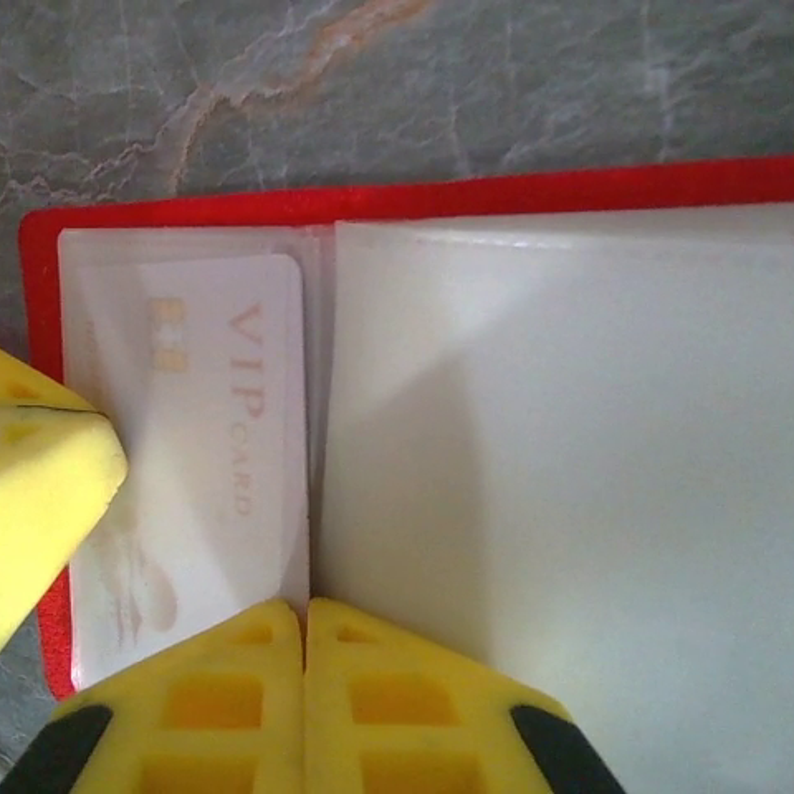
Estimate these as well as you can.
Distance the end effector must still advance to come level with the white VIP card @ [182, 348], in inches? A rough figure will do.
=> Roughly 1 inch
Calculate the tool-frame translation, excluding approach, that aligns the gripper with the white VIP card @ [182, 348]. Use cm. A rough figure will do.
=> 2 centimeters left and 4 centimeters up
